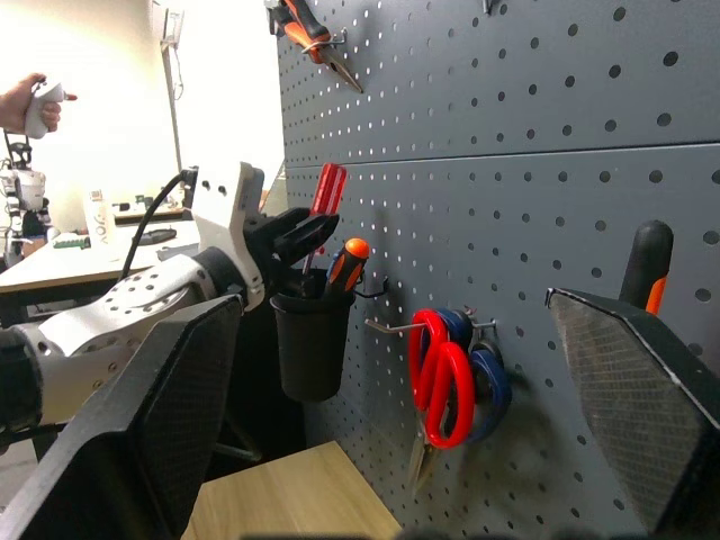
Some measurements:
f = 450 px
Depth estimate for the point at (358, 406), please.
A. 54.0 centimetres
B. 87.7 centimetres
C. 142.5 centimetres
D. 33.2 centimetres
A. 54.0 centimetres
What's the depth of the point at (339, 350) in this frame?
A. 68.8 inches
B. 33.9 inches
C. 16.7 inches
C. 16.7 inches
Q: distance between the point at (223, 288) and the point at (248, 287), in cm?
1.9 centimetres
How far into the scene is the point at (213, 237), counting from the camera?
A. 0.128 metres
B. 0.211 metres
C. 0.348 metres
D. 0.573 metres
C. 0.348 metres
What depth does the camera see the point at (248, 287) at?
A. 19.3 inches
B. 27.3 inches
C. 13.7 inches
C. 13.7 inches
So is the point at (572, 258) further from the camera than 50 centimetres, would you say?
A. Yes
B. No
B. No
